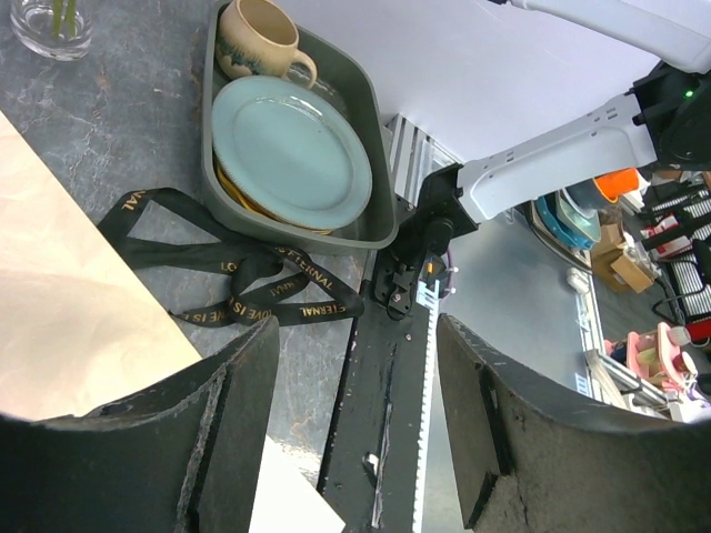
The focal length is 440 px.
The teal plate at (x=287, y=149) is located 44.2cm from the end effector's fingertips.
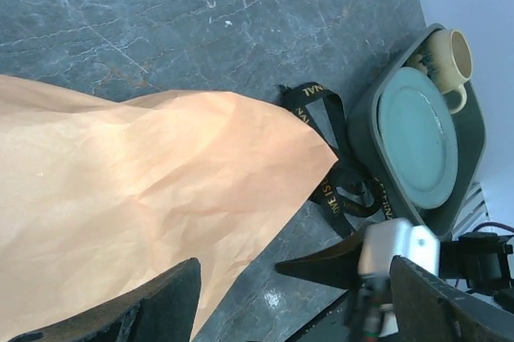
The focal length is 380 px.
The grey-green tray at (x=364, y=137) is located 37.4cm from the end effector's fingertips.
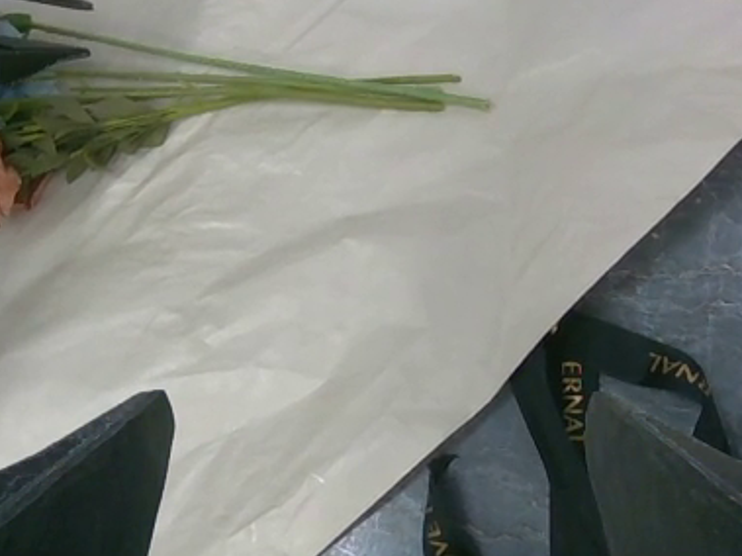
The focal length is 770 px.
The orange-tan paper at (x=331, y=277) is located 29.2cm from the end effector's fingertips.
